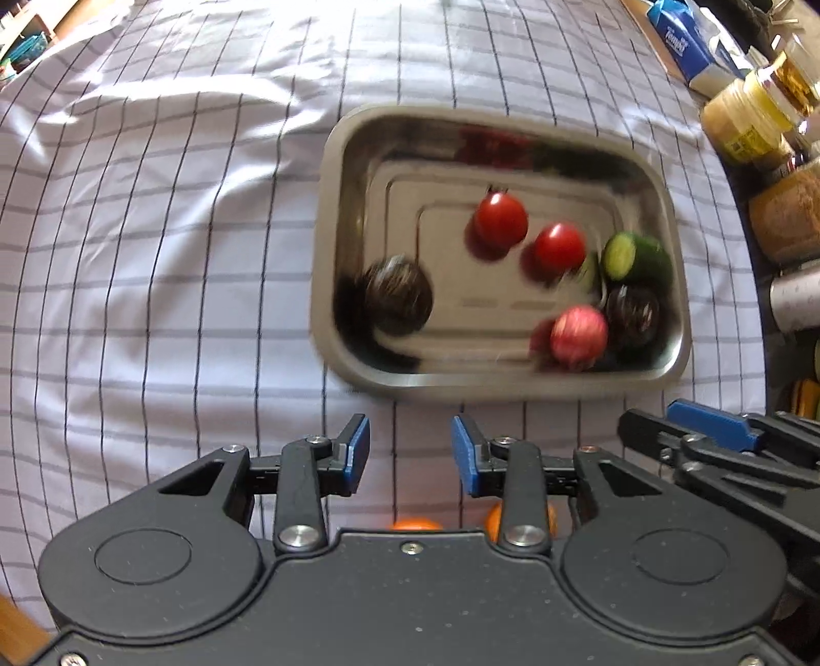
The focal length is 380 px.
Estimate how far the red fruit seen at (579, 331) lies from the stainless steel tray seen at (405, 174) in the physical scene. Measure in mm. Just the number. 152
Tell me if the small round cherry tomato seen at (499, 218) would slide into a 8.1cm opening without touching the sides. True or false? true
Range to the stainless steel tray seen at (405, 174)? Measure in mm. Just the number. 244
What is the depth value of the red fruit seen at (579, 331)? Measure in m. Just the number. 0.212
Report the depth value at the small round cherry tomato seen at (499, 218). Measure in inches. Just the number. 8.8
